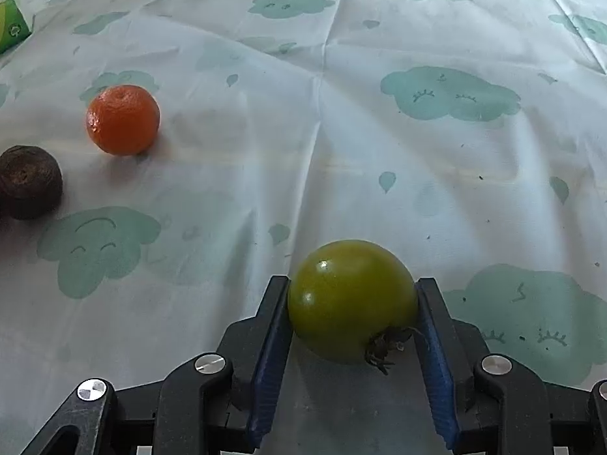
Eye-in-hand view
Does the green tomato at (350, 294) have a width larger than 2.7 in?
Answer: No
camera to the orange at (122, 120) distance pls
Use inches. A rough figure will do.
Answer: 6
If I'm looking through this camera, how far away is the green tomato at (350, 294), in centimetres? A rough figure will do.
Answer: 10
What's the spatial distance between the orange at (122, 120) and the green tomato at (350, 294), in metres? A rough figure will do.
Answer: 0.14
